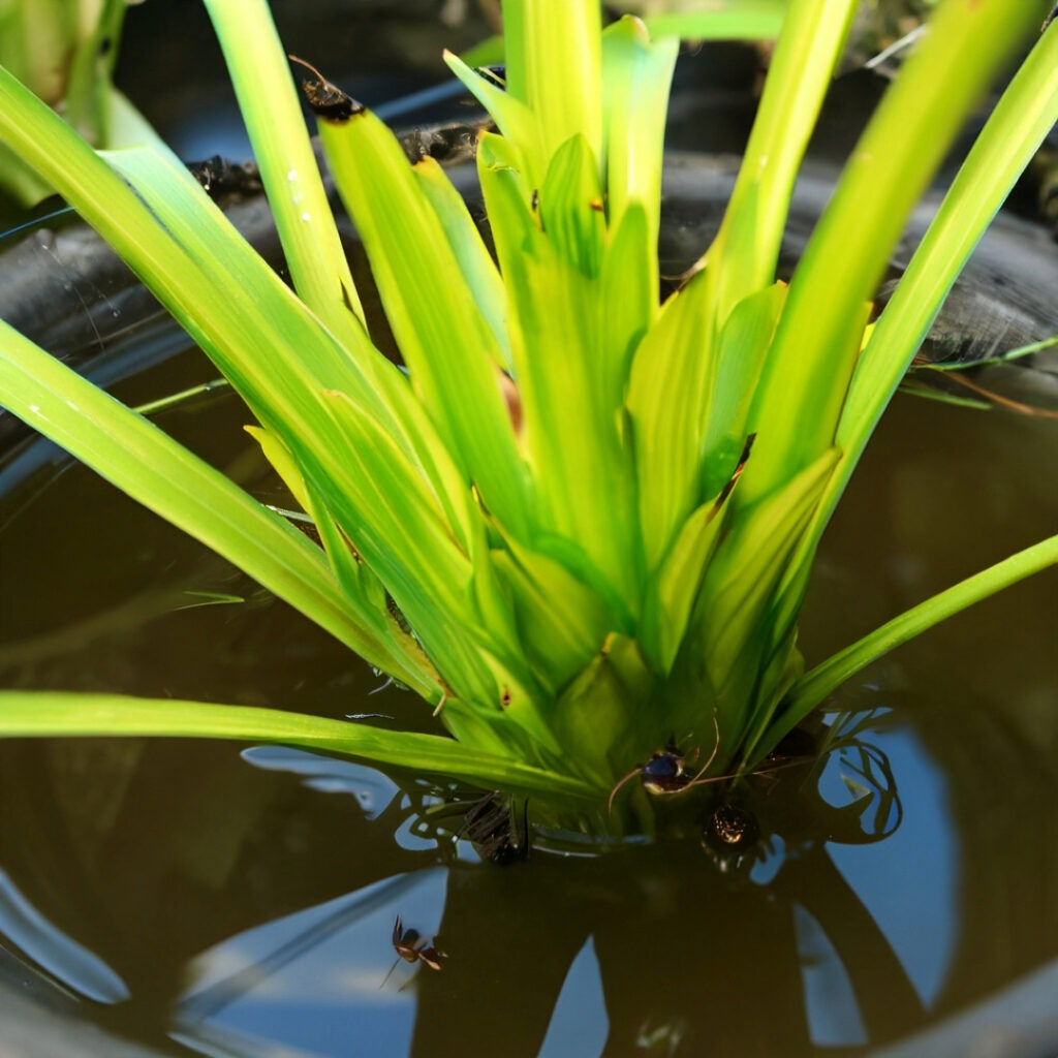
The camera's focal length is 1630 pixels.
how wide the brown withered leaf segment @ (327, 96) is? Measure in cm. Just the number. 0.8
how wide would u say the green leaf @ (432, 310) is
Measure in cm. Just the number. 2.0
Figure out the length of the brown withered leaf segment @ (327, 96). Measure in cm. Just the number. 1.8
